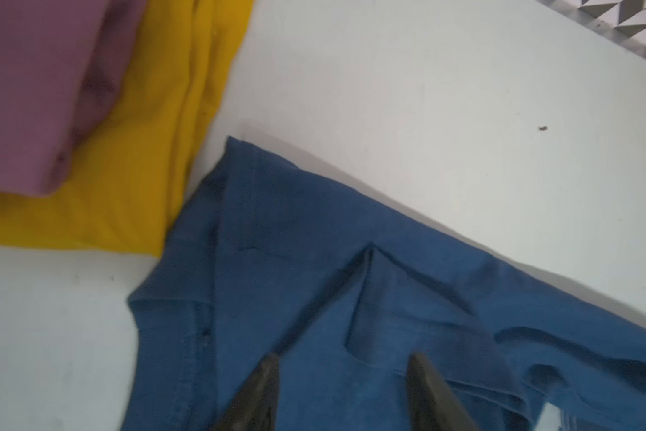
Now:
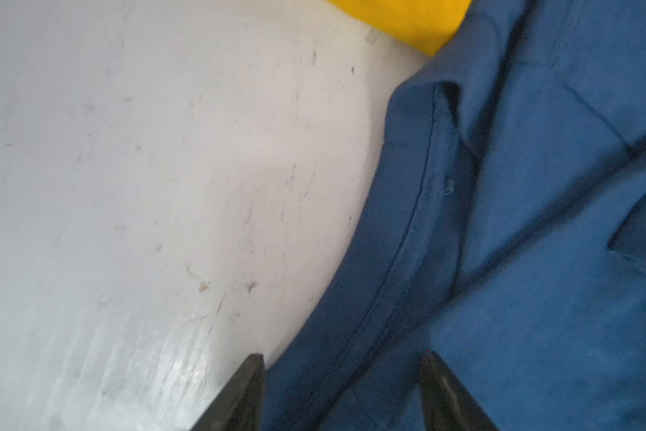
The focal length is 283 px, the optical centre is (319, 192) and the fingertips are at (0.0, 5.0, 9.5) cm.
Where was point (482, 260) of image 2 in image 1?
[231, 393]
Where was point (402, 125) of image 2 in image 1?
[148, 316]
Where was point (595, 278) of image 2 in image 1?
[343, 373]
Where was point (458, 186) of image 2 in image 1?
[210, 341]
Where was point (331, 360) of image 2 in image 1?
out of view
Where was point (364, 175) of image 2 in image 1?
[137, 349]
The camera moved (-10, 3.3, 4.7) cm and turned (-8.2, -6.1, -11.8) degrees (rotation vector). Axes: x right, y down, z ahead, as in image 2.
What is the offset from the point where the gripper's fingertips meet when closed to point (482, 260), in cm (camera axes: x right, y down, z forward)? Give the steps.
Match in image 1: (231, 393)
Lens distortion: small
With the camera's turn undone = (231, 393) rotated by (8.2, 6.1, 11.8) degrees = (238, 316)
Parallax in x = 238 - 482 = -244 px
Pixels from centre = 238 - 319 = -81 px
Depth = (focal length * move right - pixels from centre * move ahead) / parallax = (283 * (-10) - (-81) * 4.7) / (-244) = (-2830 - (-380.7)) / (-244) = -2449.3 / (-244) = 10.0 cm
Right of the camera ~ 5.7 cm
Down from the camera ~ 2.2 cm
From the fingertips = (right, down, depth) - fingertips = (5.7, 2.2, 10.0) - (0.0, 5.0, 9.5) = (5.7, -2.8, 0.5) cm
If I closed now, would that point be between the fingertips? no
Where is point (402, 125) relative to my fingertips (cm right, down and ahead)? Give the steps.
Match in image 1: (148, 316)
Lens distortion: small
With the camera's turn undone = (148, 316) rotated by (8.2, 6.1, 11.8) degrees = (177, 235)
Parallax in x = 177 - 402 = -225 px
Pixels from centre = 177 - 319 = -142 px
Depth = (focal length * move right - pixels from centre * move ahead) / parallax = (283 * (-10) - (-142) * 4.7) / (-225) = (-2830 - (-667.4)) / (-225) = -2162.6 / (-225) = 9.6 cm
Right of the camera ~ 2.8 cm
Down from the camera ~ -2.1 cm
From the fingertips = (right, down, depth) - fingertips = (2.8, -2.1, 9.6) - (0.0, 5.0, 9.5) = (2.8, -7.1, 0.1) cm
If I closed now, would that point be between the fingertips? no
